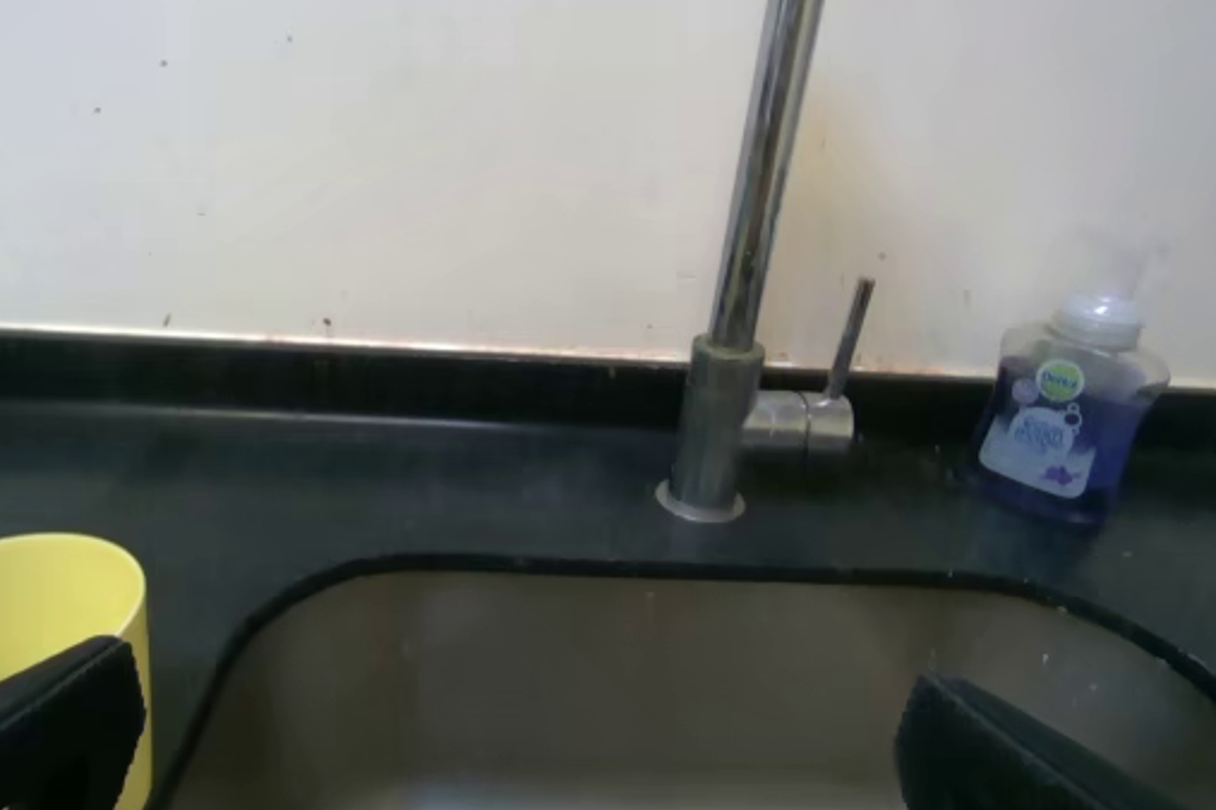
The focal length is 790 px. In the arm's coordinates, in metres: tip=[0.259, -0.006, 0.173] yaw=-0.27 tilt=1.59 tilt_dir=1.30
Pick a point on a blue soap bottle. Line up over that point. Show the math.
Blue soap bottle: pixel (1066, 415)
Where the gripper would land: below the image
Gap right in the image ≈ 0.296 m
Gap up in the image ≈ 0.318 m
Image right, in the arm's axes = (cos(yaw), sin(yaw)) = (cos(-0.27), sin(-0.27)) = (0.964, -0.267)
Image up, in the arm's axes = (-sin(yaw), cos(yaw)) = (0.267, 0.964)
Move = gap right × image right + gap up × image up = 0.296 × (0.964, -0.267) + 0.318 × (0.267, 0.964) = (0.370, 0.228) m
Goal = tip + move = (0.259, -0.006) + (0.370, 0.228) = (0.629, 0.222) m
Length of the move = √(0.370² + 0.228²) = 0.435 m
Lined up before moving (within 0.02 m)? 0.435 ≥ 0.02, so no
